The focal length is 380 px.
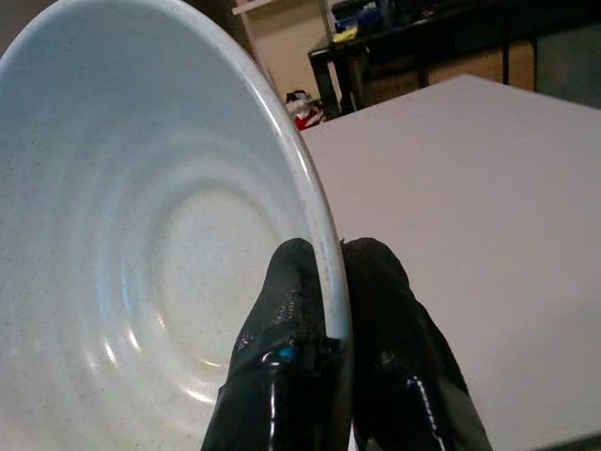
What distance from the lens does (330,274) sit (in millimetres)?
63

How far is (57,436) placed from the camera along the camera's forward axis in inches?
5.42

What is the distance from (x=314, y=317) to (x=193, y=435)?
0.102 meters

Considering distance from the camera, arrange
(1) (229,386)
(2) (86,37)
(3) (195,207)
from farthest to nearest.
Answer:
(3) (195,207), (2) (86,37), (1) (229,386)

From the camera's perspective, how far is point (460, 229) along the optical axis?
358mm

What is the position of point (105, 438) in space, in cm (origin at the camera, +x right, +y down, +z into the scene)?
(-7.1, 7.8, 13.9)

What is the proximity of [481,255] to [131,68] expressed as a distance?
299 millimetres

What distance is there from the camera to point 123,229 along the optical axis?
0.145 metres

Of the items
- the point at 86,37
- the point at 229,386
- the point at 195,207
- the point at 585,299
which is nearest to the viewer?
the point at 229,386

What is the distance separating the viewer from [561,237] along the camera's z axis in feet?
1.002

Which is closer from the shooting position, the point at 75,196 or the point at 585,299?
the point at 75,196

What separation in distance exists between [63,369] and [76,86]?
10.4cm

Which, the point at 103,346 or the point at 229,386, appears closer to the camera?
the point at 229,386

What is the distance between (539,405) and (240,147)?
20.8 cm

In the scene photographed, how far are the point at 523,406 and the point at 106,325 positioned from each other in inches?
8.31

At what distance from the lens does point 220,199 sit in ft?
0.412

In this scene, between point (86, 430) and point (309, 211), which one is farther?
point (86, 430)

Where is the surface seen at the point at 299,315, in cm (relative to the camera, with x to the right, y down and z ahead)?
(0.0, 1.4, 6.0)

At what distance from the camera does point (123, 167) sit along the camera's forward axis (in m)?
0.136

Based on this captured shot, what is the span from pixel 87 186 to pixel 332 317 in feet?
0.391

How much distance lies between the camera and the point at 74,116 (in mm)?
126

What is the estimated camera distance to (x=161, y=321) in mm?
145

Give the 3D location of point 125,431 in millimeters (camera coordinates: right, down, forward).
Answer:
(-64, 76, 140)
